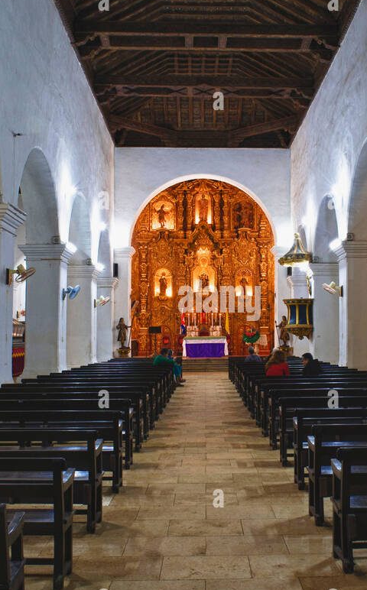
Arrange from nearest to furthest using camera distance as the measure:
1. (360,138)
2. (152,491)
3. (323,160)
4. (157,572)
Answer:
(157,572) → (152,491) → (360,138) → (323,160)

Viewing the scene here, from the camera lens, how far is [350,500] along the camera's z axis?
3.76 m

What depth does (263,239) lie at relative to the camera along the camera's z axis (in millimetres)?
27400

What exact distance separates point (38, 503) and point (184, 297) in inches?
908

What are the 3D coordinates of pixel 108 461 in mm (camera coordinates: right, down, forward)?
(-621, 1378, 5459)

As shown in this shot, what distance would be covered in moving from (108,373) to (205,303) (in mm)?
15833

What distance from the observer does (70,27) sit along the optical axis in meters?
13.5

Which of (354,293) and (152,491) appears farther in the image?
(354,293)

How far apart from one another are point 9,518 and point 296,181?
17947 millimetres

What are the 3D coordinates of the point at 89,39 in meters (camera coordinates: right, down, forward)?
(-1.95, -5.32, 14.36)

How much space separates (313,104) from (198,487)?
44.6 ft

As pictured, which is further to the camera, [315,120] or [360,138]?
[315,120]

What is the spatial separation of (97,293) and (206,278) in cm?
818

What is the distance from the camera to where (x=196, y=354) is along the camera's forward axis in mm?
24651

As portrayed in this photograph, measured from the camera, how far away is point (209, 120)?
21246 millimetres

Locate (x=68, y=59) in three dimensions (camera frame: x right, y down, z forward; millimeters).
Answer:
(-2252, -4632, 13562)

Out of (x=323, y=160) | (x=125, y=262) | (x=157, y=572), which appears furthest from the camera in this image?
(x=125, y=262)

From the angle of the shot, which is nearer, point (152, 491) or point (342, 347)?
point (152, 491)

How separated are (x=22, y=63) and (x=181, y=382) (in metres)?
10.5

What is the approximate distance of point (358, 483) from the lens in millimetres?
3613

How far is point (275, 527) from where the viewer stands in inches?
177

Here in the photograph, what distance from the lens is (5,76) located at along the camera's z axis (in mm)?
9251

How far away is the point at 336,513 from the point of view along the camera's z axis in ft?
12.4
